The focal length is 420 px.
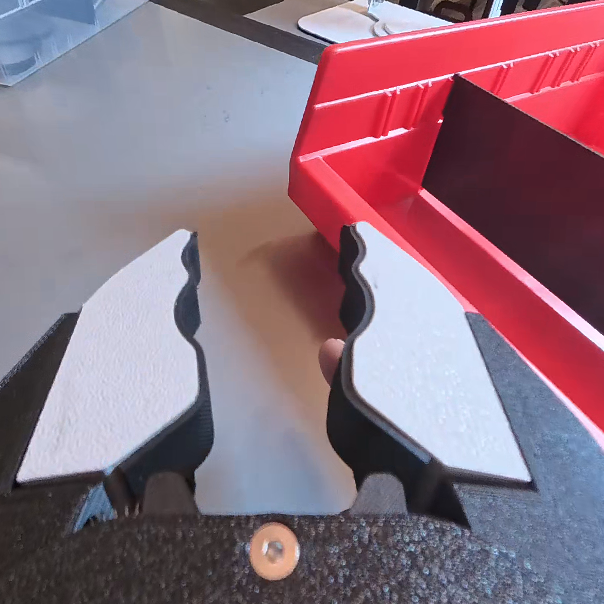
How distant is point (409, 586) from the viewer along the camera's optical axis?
0.051 m

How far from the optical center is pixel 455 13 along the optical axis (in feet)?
5.678

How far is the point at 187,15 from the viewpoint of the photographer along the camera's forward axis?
1.439 ft

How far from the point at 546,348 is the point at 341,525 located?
0.655 feet

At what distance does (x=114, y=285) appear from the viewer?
97mm

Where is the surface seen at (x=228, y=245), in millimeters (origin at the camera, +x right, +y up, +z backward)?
(-45, 35, -240)

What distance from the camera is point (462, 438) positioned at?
71mm

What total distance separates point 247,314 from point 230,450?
0.066 m

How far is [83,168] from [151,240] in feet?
0.287

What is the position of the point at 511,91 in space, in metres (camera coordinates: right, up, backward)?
(0.134, 0.138, -0.266)

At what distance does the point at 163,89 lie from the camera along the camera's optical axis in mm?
337

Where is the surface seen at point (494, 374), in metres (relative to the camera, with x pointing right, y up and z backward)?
(0.035, -0.013, -0.082)

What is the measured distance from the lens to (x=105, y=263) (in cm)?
22.0

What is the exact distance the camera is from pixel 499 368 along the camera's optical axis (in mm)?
83

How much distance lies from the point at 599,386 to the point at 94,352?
221 millimetres

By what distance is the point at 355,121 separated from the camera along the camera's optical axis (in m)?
0.207
